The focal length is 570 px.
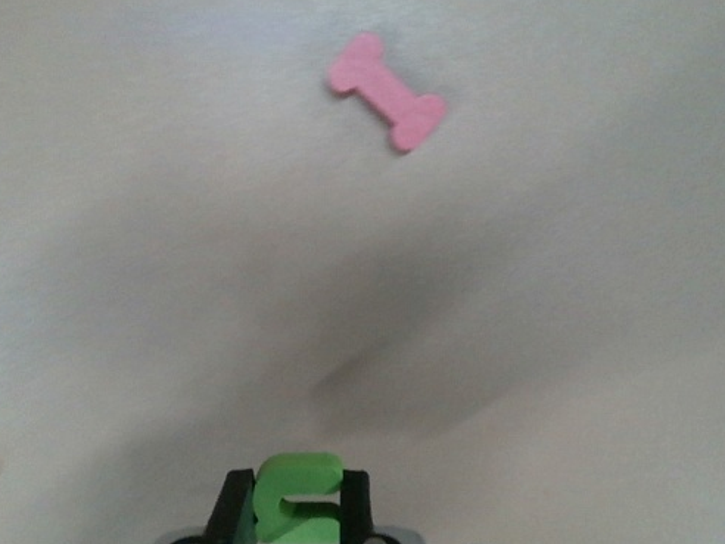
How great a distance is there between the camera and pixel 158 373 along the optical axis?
0.175 metres

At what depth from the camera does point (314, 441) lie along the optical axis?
0.605 ft

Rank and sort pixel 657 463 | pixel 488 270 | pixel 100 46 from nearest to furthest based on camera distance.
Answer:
pixel 100 46, pixel 488 270, pixel 657 463

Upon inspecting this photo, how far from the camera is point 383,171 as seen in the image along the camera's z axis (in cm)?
16.5

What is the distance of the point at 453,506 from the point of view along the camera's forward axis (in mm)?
194

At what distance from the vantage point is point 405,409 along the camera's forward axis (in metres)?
0.184

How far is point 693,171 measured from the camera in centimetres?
17.2

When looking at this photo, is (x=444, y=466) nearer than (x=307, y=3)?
No

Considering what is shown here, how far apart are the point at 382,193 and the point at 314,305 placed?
0.129ft

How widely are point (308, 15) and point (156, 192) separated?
0.064m

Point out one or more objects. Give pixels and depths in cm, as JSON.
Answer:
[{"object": "green letter", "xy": [273, 491], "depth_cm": 14.0}]

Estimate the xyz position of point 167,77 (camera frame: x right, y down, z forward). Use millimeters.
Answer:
(-54, -53, 155)

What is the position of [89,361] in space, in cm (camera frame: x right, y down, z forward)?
(-8.5, 2.8, 17.3)

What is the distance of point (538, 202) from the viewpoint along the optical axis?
17.1 cm

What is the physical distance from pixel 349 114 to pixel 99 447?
0.433ft

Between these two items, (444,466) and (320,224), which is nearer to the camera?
(320,224)

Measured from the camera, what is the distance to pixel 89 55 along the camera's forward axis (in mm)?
152

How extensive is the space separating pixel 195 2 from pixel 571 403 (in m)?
0.165
